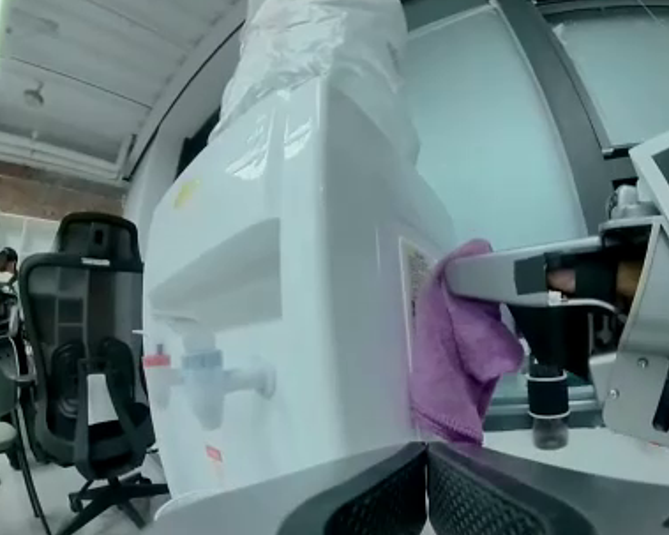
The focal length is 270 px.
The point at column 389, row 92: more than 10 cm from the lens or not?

yes

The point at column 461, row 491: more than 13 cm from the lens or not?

no

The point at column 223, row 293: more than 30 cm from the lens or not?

no

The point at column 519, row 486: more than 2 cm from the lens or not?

yes

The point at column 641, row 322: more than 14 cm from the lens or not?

no

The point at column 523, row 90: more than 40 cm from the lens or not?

yes

